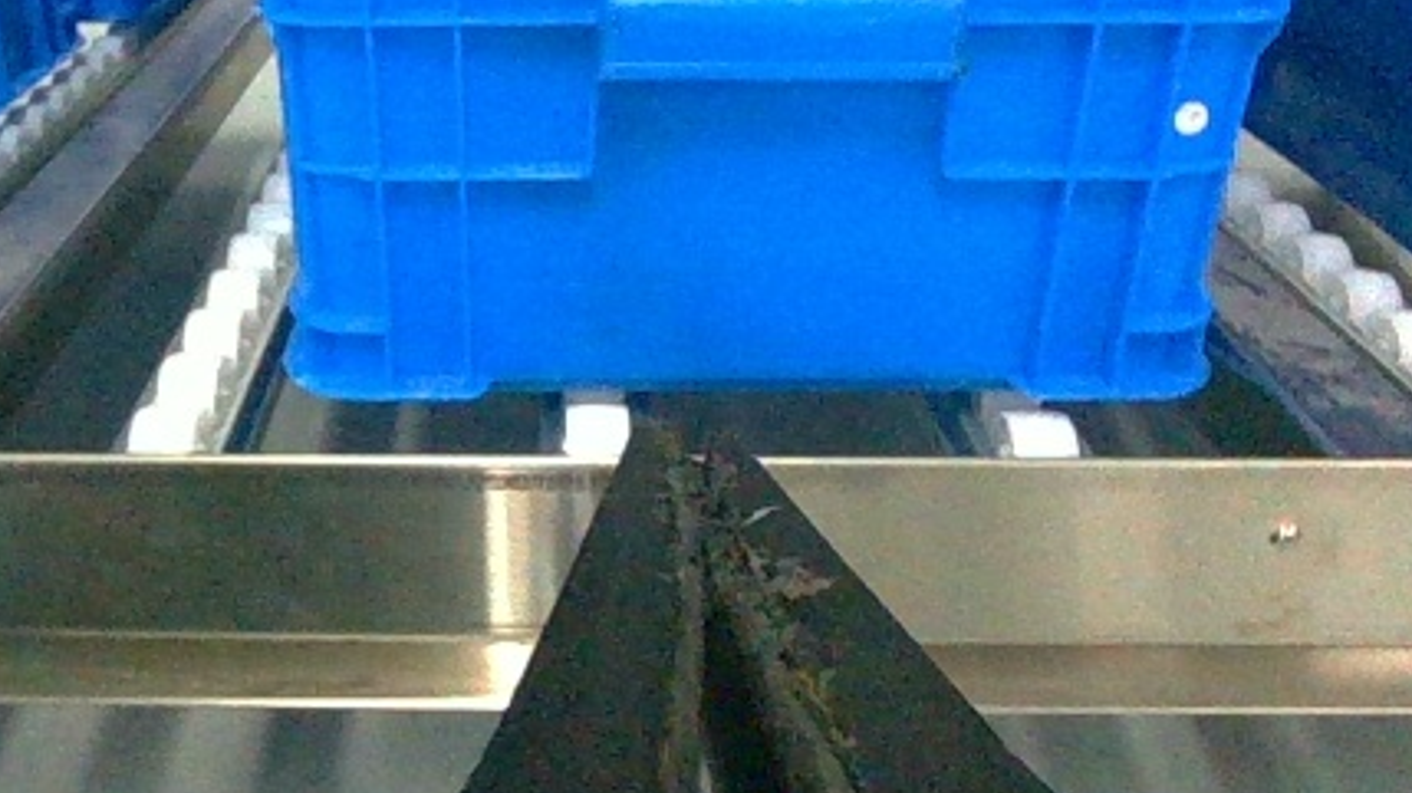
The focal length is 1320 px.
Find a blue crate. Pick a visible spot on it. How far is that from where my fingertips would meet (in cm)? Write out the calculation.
Where the fingertips would meet: pixel (639, 539), depth ~ 10.1 cm
Blue crate: pixel (732, 80), depth ~ 39.6 cm
Ahead = object depth - fingertip depth = 39.6 - 10.1 = 29.5 cm
Right of the fingertips ~ 5.4 cm
Down from the fingertips ~ -7.1 cm
Straight-line distance = sqrt(ahead**2 + right**2 + down**2) = sqrt(29.5**2 + 5.4**2 + (-7.1)**2) = 30.8 cm
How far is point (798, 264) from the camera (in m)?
0.42
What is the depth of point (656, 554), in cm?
8.3
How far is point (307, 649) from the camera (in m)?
0.41
